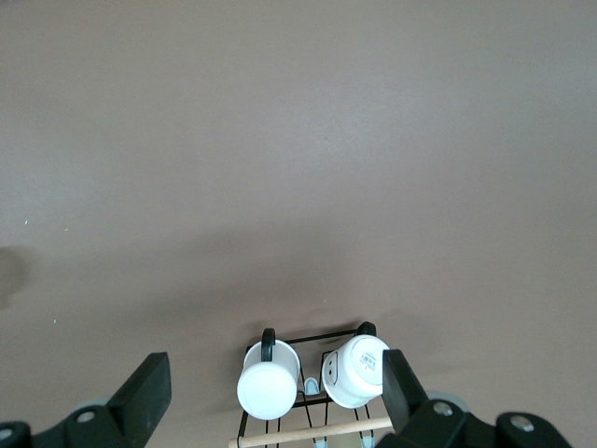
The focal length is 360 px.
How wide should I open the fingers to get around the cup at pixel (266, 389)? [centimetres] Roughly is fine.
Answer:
Maybe 8 centimetres.
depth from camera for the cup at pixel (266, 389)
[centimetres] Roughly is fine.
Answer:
About 52 centimetres from the camera.
